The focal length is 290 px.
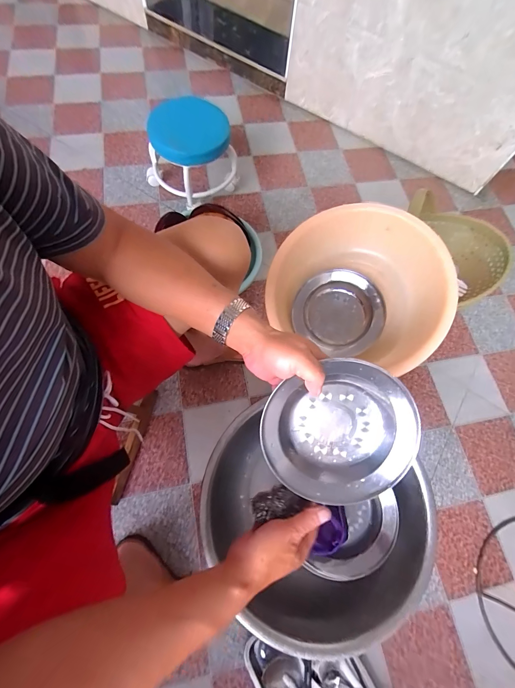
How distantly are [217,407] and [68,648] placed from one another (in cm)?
57.1

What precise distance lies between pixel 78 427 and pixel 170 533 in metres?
0.50

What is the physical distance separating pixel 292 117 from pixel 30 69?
1172 mm

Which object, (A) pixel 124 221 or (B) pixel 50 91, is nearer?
(A) pixel 124 221

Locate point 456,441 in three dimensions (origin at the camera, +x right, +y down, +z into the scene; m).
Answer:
(0.562, 0.274, 0.827)

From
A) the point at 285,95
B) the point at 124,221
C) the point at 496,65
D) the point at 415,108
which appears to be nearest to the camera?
the point at 124,221

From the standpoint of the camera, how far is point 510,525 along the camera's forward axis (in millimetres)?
750

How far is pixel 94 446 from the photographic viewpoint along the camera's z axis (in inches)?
15.57

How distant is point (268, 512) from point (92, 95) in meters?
1.73

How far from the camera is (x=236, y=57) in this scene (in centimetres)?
128.2

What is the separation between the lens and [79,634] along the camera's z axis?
26.2 cm

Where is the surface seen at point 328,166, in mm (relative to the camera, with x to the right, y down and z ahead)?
(282, -704, 1162)

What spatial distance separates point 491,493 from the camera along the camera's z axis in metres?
0.79

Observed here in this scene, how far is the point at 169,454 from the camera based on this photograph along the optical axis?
769 millimetres

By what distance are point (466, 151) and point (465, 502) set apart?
114.2 centimetres

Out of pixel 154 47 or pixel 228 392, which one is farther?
pixel 154 47

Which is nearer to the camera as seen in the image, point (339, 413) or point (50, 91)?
point (339, 413)

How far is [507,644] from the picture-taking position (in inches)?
25.91

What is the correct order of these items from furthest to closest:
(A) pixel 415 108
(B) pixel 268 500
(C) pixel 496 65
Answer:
(A) pixel 415 108 → (C) pixel 496 65 → (B) pixel 268 500

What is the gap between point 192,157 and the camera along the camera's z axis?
0.87 meters

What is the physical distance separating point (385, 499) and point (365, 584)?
0.432 ft

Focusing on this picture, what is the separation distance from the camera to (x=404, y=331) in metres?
0.60

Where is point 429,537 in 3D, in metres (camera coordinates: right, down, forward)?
(0.273, 0.307, 0.466)
